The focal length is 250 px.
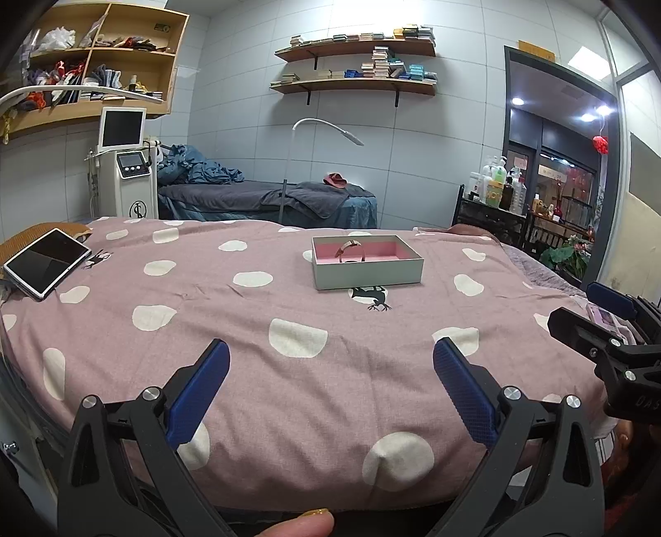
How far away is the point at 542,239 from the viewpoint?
129.55 inches

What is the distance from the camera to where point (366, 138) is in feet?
5.108

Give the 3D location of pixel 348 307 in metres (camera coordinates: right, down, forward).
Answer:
(0.029, 0.061, 0.383)

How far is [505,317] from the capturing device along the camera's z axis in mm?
322

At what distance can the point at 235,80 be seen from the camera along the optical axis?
184.4 centimetres

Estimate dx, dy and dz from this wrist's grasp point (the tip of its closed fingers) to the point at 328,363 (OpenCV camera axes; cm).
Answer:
(-0.1, 6.6, 12.1)

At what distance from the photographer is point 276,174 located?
1.954m

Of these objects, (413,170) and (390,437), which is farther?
(413,170)

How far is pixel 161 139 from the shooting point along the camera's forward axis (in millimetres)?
2056

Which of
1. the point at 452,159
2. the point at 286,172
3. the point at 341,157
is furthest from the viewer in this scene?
the point at 286,172

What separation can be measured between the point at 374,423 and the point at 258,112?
7.598 ft

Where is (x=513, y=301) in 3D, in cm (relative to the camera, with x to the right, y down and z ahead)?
(33.2, 6.3, 36.9)

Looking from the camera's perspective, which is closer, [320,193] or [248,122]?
[320,193]

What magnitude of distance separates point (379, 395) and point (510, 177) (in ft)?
3.988

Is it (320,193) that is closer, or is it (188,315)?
(188,315)

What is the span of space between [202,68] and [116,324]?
123.22 inches

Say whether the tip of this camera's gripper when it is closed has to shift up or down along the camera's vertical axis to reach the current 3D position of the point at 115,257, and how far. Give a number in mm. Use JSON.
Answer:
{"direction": "up", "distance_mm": 56}

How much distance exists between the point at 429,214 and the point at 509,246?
0.893 metres

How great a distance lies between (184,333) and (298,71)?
2097 mm

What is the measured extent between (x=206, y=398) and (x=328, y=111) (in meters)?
1.928

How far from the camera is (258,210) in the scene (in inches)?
47.81

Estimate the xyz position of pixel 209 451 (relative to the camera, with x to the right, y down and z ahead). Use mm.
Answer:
(-103, 157, 156)

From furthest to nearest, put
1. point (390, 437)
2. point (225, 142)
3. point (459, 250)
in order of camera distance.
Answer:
point (225, 142), point (459, 250), point (390, 437)

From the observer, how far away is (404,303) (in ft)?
1.279

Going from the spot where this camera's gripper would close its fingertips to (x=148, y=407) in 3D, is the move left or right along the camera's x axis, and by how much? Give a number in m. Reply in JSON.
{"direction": "left", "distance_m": 0.056}

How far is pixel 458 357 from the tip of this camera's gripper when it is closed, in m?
0.067

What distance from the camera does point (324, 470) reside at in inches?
6.12
